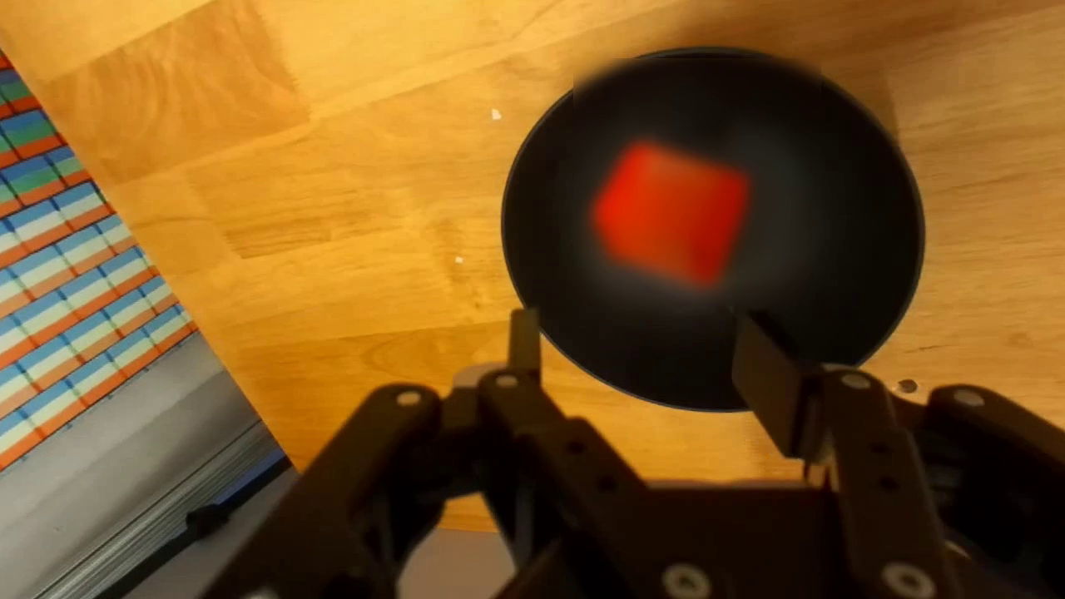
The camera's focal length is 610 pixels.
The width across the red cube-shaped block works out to 0.070 metres.
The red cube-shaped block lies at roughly 0.299 metres from the camera.
